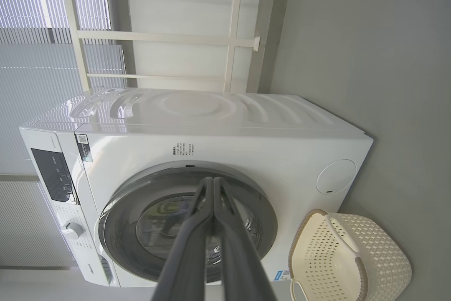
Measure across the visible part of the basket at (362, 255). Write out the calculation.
Actual size ≈ 28.3 cm
Endpoints: (289, 255), (405, 255)
Size in pixels = 405 − 289 = 116 px
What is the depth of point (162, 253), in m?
0.61
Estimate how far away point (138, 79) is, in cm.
113.0
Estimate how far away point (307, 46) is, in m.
0.78
